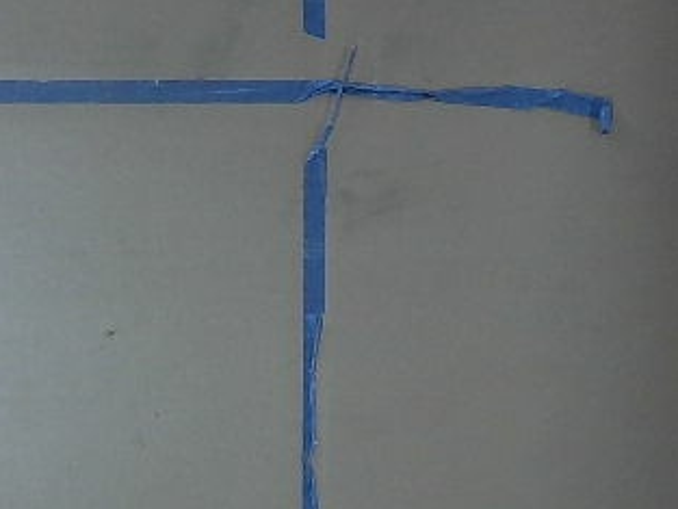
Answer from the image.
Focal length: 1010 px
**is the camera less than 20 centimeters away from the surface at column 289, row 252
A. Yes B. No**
B.

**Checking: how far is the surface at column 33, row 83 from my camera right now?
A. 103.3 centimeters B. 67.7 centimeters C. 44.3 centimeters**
C.

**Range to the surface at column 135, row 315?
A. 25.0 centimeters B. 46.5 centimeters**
B.

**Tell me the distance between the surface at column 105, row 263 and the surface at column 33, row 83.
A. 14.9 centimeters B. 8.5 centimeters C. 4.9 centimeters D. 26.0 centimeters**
B.

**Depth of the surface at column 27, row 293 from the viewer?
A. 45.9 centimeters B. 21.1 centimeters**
A.

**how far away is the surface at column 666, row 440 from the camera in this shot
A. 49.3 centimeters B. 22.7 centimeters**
A.

